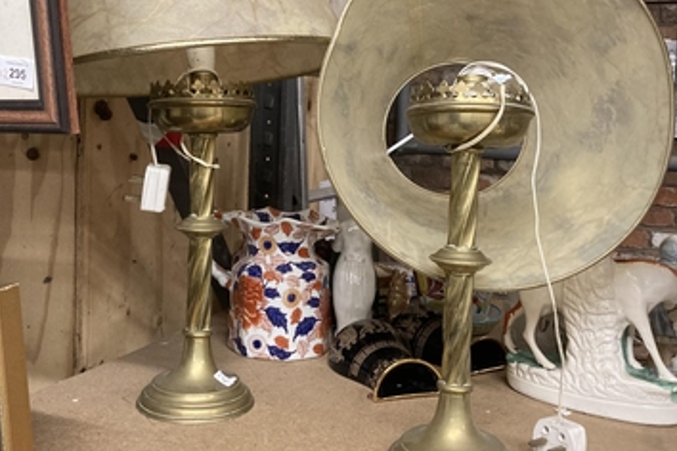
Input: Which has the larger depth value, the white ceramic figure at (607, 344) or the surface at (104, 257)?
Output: The surface at (104, 257).
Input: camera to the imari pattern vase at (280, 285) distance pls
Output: Roughly 128.2 centimeters.
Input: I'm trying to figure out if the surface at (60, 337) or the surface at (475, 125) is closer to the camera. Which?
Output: The surface at (475, 125).
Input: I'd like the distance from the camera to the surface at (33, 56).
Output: Roughly 86.7 centimeters.
